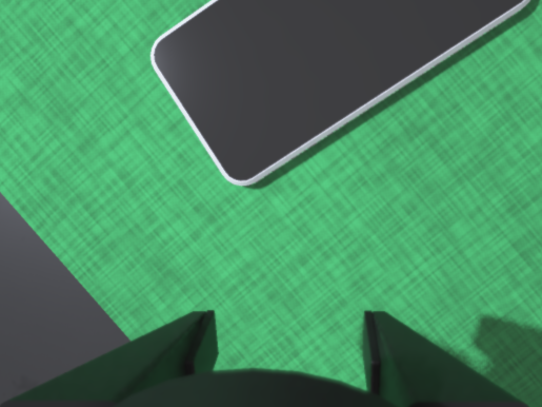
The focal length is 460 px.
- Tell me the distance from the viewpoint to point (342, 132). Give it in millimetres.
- 196 millimetres from the camera.
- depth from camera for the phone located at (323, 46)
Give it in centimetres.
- Approximately 18.6 centimetres.
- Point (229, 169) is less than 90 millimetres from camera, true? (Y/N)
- N
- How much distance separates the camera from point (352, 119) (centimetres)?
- Roughly 19.1 centimetres.
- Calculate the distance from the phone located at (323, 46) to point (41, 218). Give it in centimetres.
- About 14.6 centimetres, straight-line.
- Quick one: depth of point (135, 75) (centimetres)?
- About 20.9 centimetres.
